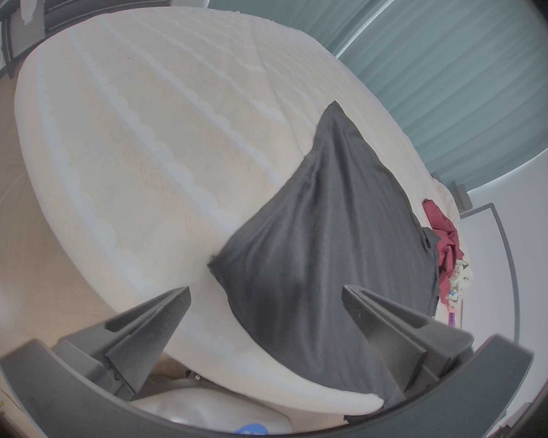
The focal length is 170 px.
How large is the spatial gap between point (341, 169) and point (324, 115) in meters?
0.133

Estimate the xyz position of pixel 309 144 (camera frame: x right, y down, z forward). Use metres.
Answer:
(0.053, -0.109, 0.229)

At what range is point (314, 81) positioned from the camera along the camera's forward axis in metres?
0.349

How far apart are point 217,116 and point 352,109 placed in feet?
1.466

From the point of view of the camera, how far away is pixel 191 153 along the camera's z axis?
135 mm

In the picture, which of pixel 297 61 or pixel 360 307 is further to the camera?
pixel 297 61

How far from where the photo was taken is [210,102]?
162 millimetres

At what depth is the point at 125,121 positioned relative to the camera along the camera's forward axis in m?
0.106

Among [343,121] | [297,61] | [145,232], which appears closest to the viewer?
[145,232]

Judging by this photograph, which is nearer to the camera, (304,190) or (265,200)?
(265,200)

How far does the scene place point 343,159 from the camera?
245mm

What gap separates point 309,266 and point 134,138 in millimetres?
202

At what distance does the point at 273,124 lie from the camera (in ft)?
0.653

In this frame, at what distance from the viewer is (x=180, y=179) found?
0.409 ft

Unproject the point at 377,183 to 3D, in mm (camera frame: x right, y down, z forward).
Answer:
(202, -65, 290)

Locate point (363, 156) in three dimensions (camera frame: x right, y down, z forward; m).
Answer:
(0.176, -0.120, 0.291)

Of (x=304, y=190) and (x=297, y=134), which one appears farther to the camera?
(x=297, y=134)

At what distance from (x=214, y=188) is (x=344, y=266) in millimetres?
161

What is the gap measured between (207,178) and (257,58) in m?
0.311

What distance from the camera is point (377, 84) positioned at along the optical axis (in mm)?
992

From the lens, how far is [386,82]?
94.7cm

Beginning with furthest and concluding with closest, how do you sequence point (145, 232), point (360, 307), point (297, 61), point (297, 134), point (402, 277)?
point (297, 61), point (402, 277), point (297, 134), point (145, 232), point (360, 307)

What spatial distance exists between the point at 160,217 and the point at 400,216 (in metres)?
0.420
